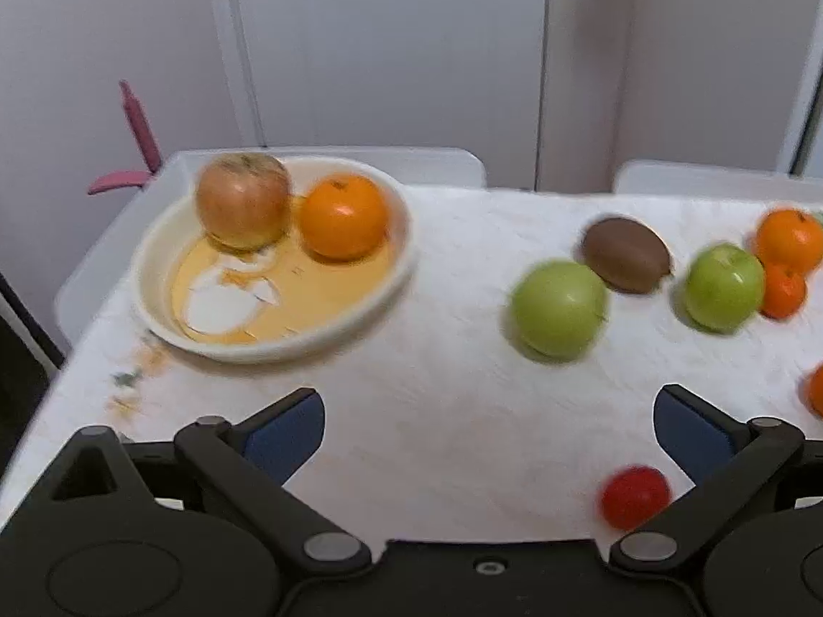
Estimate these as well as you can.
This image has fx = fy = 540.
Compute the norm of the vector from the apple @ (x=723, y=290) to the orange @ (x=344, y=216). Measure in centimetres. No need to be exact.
Approximately 24cm.

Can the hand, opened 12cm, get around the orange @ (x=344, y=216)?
Yes.

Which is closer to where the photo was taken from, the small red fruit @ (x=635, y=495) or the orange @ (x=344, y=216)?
The small red fruit.

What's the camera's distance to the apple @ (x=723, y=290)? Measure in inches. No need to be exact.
Approximately 12in.

